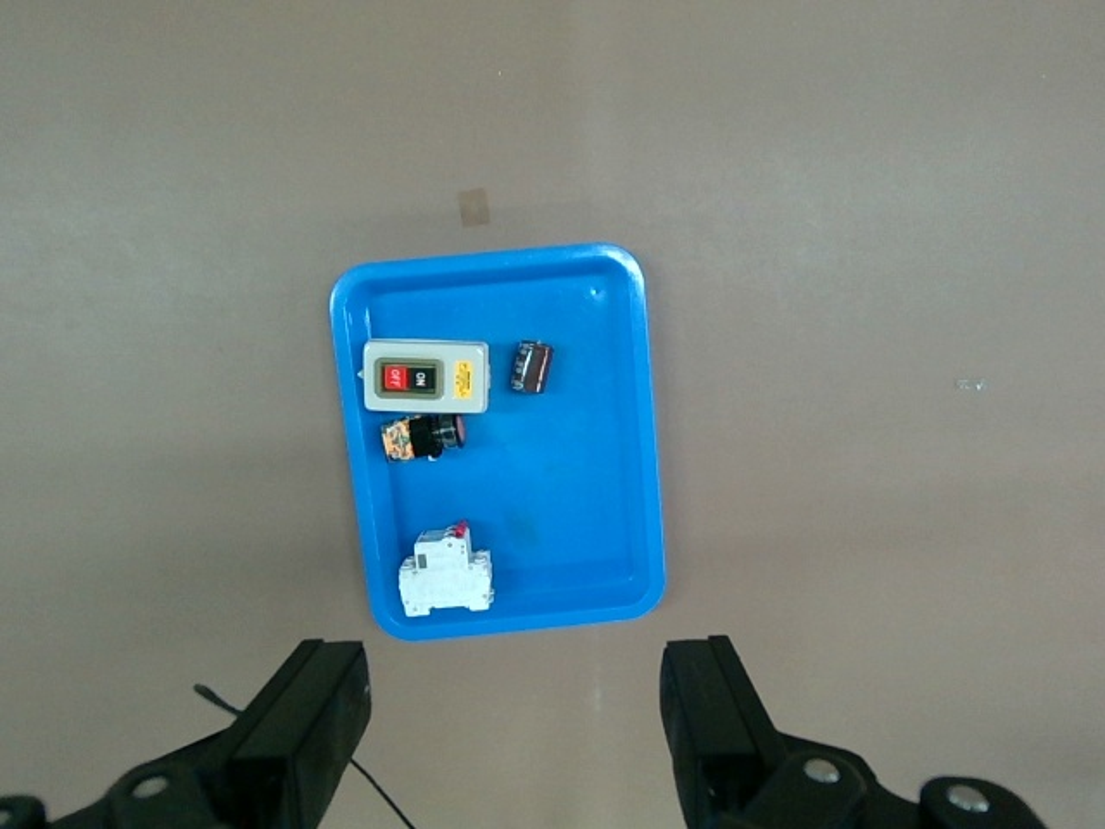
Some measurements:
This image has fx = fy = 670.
Is the breadth of the blue tray smaller than 50 centimetres?
Answer:
yes
